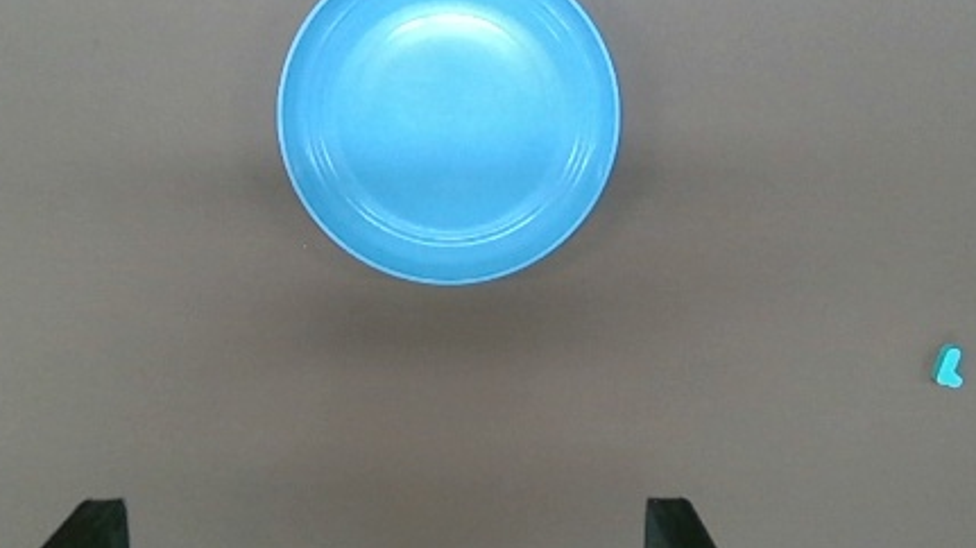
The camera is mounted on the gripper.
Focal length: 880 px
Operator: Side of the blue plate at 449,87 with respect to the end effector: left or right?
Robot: Easy: right.
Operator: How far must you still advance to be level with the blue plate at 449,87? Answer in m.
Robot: 0.366 m forward.
